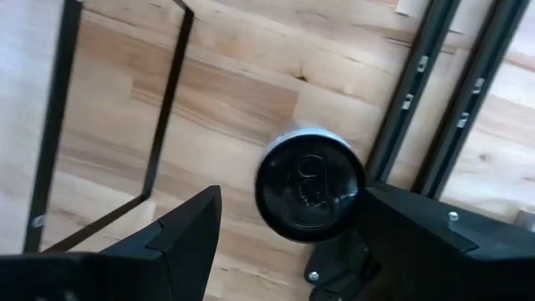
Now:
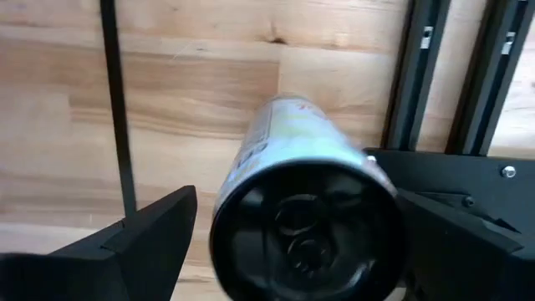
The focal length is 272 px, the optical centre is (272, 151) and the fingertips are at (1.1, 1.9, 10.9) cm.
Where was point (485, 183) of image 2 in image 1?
[432, 218]
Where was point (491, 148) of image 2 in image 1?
[442, 196]
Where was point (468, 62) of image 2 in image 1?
[436, 127]
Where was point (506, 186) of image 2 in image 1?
[448, 226]
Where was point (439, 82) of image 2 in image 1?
[411, 136]
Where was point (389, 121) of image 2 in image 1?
[370, 157]
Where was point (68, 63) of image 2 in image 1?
[142, 55]
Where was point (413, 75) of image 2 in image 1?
[393, 126]
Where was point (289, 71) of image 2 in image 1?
[305, 102]
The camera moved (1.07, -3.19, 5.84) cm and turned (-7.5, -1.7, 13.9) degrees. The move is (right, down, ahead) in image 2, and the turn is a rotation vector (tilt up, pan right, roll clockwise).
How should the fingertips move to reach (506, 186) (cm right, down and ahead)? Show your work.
In image 1: (448, 226)
Lens distortion: small
Without the rotation = (448, 226) rotated by (7.5, 1.7, -13.9) degrees = (465, 145)
Parallax in x = 465 − 506 = -41 px
Pixels from centre = 465 − 272 = 193 px
Depth = (focal length × move right − pixels from centre × move ahead) / parallax = (272 × 1.07 − 193 × 5.84) / (-41) = (291.04 − 1127.12) / (-41) = -836.08 / (-41) = 20.4 cm
Right of the camera ≈ 17.7 cm
Down from the camera ≈ 2.7 cm
Offset = (right, down, depth) − fingertips = (17.7, 2.7, 20.4) − (1.1, 1.9, 10.9) = (16.6, 0.8, 9.5) cm
Between the fingers? no
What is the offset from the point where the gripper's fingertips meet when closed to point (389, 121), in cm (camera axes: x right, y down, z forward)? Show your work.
In image 1: (370, 157)
Lens distortion: small
Without the rotation = (370, 157) rotated by (7.5, 1.7, -13.9) degrees = (375, 96)
Parallax in y = 96 − 121 = -25 px
Pixels from centre = 96 − 151 = -55 px
Depth = (focal length × move down − pixels from centre × move ahead) / parallax = (272 × (-3.19) − (-55) × 5.84) / (-25) = (-867.68 − (-321.2)) / (-25) = -546.48 / (-25) = 21.9 cm
Right of the camera = (x − centre x) × depth / focal length = (389 − 272) × 21.9 / 272 = 9.4 cm
Down from the camera = (y − centre y) × depth / focal length = (121 − 151) × 21.9 / 272 = -2.4 cm
Offset = (right, down, depth) − fingertips = (9.4, -2.4, 21.9) − (1.1, 1.9, 10.9) = (8.3, -4.3, 11.0) cm
Between the fingers? no
